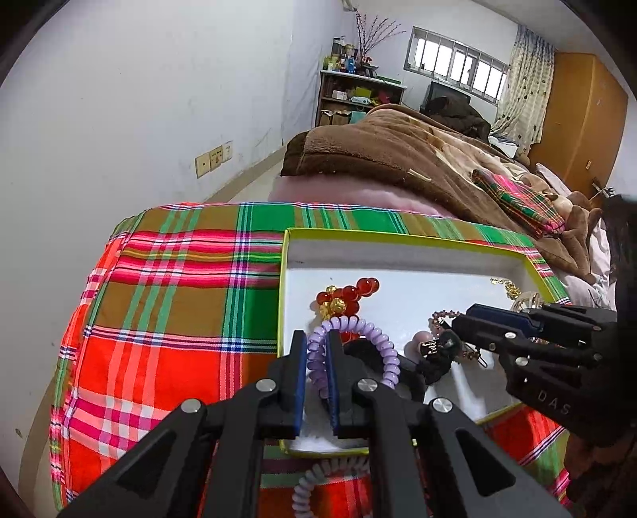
depth to point (307, 481): 90 millimetres
distance between point (307, 481) and point (369, 120): 902 millimetres
point (128, 393) camera depth: 106 millimetres
more distant of point (150, 224) / point (399, 326): point (150, 224)
